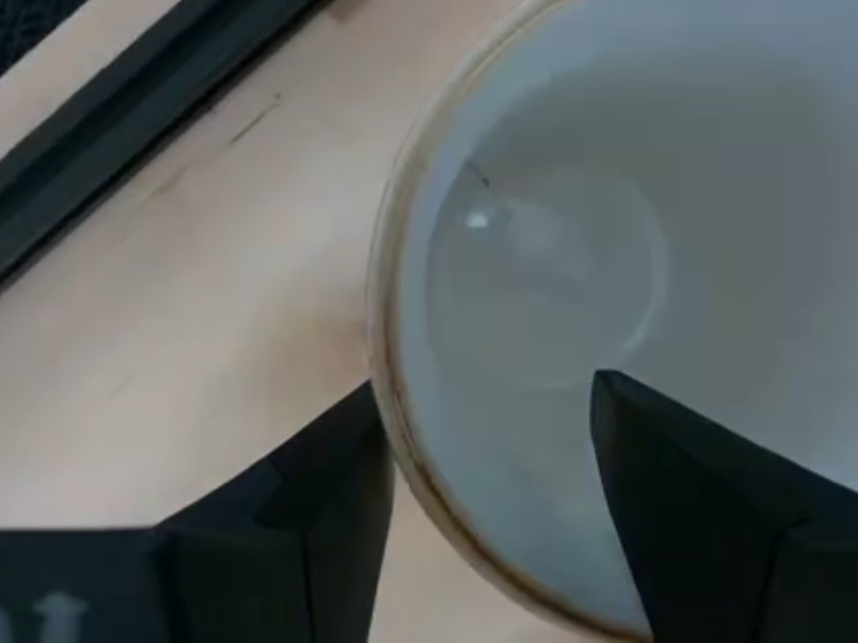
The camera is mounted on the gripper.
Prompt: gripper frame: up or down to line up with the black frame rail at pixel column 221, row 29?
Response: up

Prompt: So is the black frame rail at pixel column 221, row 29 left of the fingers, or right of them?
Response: left

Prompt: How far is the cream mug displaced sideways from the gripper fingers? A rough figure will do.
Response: 53 mm to the right

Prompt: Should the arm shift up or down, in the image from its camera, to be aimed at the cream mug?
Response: up

